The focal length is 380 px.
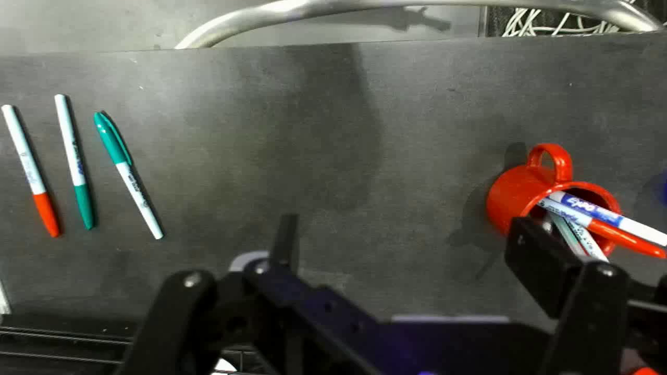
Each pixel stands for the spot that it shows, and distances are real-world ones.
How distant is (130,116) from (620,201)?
51.0 cm

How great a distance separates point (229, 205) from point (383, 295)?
0.664 feet

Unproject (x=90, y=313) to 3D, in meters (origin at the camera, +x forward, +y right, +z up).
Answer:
(0.447, -0.284, -0.147)

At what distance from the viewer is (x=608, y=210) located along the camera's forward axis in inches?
12.66

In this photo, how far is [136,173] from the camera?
1.291 ft

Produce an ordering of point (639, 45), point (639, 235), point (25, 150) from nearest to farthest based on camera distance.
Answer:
point (639, 235), point (639, 45), point (25, 150)

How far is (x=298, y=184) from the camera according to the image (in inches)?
15.65

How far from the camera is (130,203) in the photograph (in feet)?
1.326

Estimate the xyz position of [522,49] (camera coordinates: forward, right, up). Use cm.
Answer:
(35.5, 17.5, 12.9)

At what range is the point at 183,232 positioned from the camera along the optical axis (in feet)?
1.362

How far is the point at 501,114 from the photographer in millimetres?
375

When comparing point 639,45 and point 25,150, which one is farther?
point 25,150

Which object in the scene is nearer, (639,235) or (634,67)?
(639,235)

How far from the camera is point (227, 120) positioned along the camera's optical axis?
0.376 metres

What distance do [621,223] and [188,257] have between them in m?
0.414

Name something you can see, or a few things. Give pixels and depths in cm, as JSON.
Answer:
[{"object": "red-tipped pen", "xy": [32, 169], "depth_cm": 38.7}]

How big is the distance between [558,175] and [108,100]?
41.7 cm

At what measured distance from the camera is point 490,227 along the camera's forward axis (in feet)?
1.358
